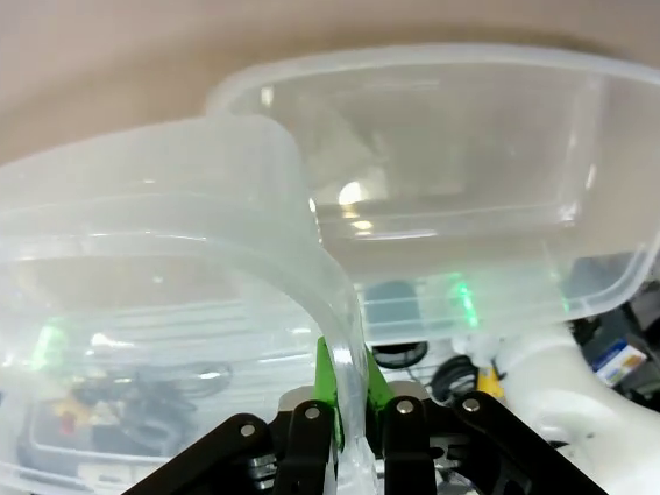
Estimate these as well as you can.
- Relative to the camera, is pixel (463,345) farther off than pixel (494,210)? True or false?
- True.
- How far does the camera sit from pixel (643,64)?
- 27.0 centimetres.
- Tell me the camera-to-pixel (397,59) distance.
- 26.2 centimetres.
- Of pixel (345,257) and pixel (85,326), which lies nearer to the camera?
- Pixel (85,326).
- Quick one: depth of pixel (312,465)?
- 8.9 centimetres.
